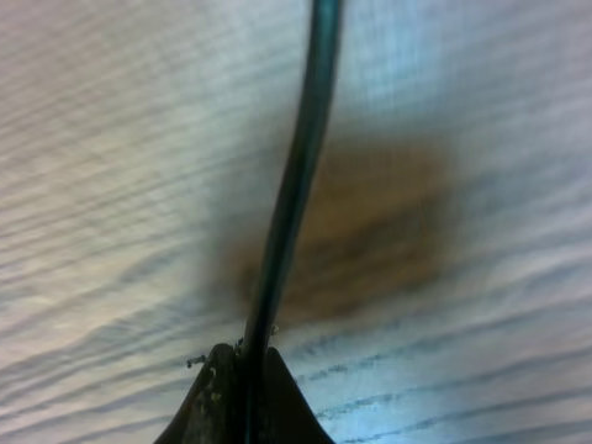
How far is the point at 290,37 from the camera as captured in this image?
0.100 meters

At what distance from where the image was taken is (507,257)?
0.102 m

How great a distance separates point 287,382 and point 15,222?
10.2 centimetres

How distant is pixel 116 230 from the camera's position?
0.372 ft

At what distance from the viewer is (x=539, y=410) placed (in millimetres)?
107

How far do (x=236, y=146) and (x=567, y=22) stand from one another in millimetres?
80

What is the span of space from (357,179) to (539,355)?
6.3cm

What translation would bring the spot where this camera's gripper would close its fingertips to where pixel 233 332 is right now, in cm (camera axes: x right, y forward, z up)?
(-0.8, 2.0, 0.3)

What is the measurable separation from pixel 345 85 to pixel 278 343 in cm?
7.1

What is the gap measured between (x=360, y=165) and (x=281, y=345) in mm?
54

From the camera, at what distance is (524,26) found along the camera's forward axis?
0.094 metres

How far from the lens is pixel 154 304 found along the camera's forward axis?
0.380ft

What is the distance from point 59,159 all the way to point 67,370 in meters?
0.068

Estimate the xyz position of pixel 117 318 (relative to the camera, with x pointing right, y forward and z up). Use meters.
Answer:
(-0.055, 0.118, -0.030)

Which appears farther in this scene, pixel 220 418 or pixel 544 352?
pixel 544 352

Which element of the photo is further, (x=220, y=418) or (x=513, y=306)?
(x=513, y=306)

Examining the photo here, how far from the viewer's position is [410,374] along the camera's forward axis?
110 mm

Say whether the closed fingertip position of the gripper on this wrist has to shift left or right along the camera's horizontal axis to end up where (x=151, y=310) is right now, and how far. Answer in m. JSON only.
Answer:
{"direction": "left", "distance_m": 0.034}

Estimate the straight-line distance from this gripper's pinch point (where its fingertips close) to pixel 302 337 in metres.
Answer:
0.021

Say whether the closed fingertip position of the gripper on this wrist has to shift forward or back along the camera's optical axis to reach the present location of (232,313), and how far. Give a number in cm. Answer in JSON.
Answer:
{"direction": "forward", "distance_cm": 1.9}

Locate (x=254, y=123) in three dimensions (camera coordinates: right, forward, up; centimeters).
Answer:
(-1.1, 10.4, 2.6)

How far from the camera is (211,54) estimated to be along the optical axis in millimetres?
102

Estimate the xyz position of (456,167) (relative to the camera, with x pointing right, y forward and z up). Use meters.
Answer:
(0.038, 0.100, 0.013)

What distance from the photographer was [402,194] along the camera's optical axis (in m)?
0.103

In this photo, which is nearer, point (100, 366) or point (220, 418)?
point (220, 418)
